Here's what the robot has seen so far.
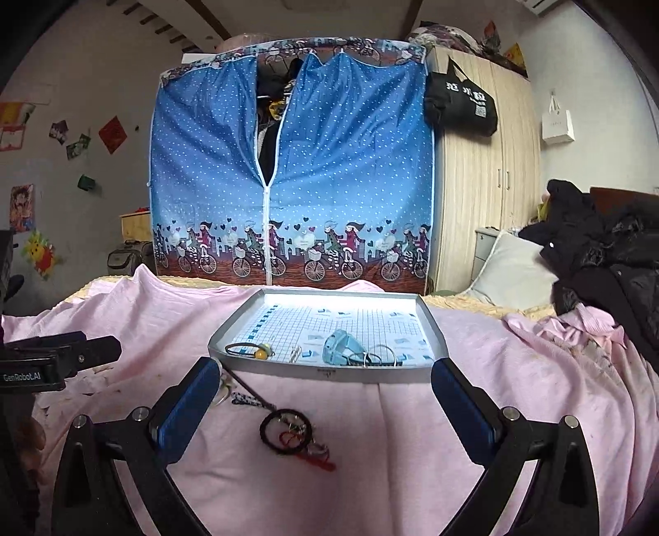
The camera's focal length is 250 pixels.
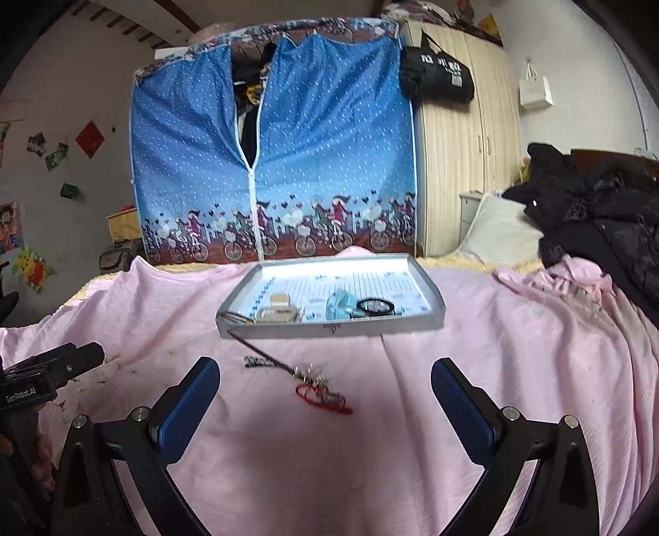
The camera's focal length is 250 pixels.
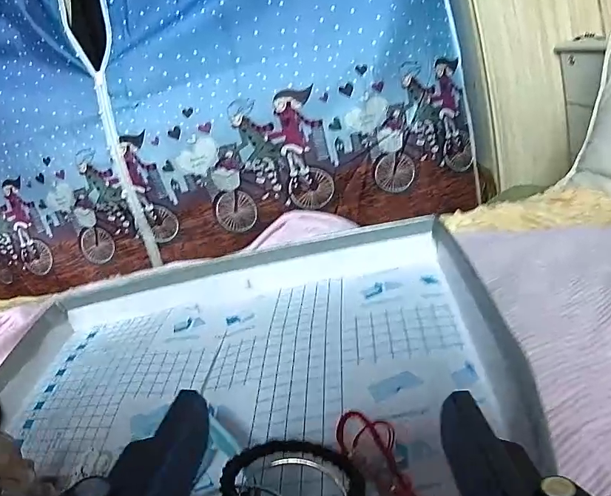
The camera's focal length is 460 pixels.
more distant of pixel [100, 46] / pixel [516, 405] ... pixel [100, 46]
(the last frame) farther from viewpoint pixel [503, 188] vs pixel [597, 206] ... pixel [503, 188]
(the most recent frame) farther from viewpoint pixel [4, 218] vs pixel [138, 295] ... pixel [4, 218]
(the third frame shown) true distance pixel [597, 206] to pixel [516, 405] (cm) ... 40.5
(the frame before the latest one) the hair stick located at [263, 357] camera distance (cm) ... 32.1
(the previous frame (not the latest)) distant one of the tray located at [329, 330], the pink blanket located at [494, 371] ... tray
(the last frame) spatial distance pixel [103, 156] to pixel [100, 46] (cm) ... 25.8
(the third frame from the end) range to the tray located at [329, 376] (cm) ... 31.7
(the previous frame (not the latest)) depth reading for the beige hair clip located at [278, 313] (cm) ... 37.1
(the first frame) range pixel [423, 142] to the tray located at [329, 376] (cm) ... 111.3
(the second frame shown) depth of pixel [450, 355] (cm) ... 27.7
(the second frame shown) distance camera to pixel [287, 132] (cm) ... 101.3
